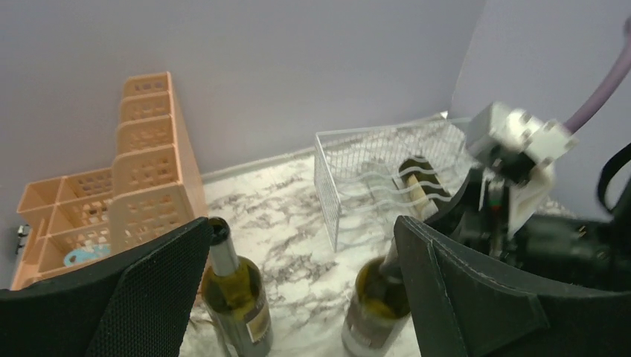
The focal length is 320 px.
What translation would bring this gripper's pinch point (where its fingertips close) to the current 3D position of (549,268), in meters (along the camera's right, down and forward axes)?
(0.170, 0.041, 0.075)

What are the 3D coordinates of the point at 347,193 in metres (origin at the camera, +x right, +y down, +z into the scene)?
(0.069, 0.025, 0.761)

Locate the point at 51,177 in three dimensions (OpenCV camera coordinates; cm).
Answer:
(-54.2, -1.0, 64.8)

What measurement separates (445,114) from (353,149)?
378 mm

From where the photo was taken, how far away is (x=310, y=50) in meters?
0.713

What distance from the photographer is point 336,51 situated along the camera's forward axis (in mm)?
744

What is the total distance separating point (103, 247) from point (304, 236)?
37.5cm

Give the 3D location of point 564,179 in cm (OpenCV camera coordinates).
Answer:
(59.4, -0.7, 77.0)

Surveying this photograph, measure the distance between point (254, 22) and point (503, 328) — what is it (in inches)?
26.65

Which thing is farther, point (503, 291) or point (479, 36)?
point (479, 36)

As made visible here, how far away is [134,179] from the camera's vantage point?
446mm

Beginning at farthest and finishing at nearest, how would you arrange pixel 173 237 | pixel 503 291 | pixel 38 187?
pixel 38 187, pixel 173 237, pixel 503 291

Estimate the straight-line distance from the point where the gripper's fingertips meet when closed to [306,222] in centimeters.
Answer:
55.1

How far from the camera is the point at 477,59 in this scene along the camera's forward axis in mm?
905

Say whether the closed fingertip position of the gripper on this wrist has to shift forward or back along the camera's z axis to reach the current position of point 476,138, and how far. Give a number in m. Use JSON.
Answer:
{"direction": "forward", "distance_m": 0.051}

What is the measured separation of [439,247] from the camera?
10.2 cm

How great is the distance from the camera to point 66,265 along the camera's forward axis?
0.538m

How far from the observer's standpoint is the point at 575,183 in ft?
2.461

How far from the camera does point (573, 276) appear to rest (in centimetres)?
22.0

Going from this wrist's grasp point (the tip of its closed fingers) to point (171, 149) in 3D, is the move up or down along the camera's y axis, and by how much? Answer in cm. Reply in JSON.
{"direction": "up", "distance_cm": 6.4}

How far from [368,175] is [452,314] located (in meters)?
0.723

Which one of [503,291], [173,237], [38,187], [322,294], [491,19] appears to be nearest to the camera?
[503,291]

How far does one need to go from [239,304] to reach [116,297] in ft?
1.020

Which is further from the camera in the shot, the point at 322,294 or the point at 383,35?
the point at 383,35

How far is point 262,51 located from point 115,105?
30.5 cm

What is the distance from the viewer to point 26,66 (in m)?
0.521

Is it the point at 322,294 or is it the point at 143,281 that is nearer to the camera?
the point at 143,281
